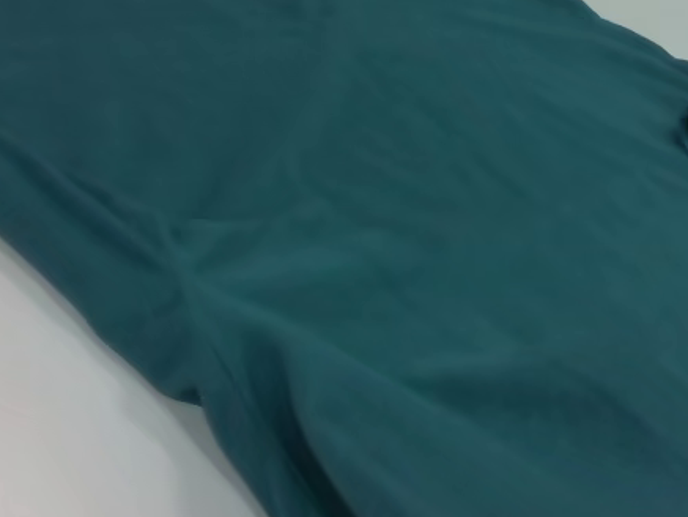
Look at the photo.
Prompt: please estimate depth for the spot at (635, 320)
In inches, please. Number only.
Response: 15.6

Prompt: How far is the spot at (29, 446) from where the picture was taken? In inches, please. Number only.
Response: 11.0

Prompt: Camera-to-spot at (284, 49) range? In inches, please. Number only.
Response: 21.0

